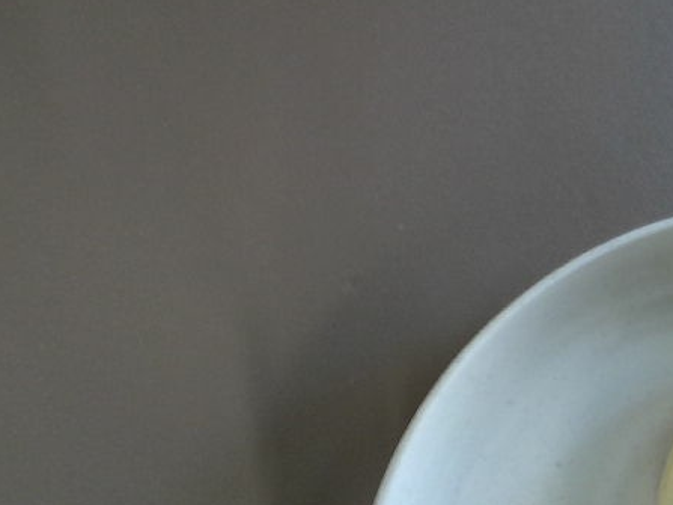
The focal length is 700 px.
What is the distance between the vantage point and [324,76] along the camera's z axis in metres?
0.185

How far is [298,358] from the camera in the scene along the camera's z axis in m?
0.177

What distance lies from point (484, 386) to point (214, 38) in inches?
4.37

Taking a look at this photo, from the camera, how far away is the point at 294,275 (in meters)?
0.179

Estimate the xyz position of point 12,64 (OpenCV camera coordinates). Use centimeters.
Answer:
(-8.1, -4.7, 17.9)

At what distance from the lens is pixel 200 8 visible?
18.5 centimetres

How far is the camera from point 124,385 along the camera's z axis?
0.172 meters

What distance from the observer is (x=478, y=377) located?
0.164 meters

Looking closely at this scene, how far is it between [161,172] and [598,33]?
0.400 feet

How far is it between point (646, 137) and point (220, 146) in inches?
4.47

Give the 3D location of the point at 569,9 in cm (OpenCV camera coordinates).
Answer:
(6.3, -6.5, 19.3)

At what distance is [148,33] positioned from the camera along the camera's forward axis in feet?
0.599

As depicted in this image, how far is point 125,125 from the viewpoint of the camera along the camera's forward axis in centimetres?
18.0

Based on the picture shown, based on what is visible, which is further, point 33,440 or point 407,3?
point 407,3

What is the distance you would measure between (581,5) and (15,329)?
0.558 feet

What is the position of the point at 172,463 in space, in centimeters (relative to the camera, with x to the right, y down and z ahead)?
(-4.1, 5.3, 17.1)

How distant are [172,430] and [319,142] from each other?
0.270 feet

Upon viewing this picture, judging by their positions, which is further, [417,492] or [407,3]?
[407,3]

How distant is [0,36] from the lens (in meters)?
0.179

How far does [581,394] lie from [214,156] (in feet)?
0.367
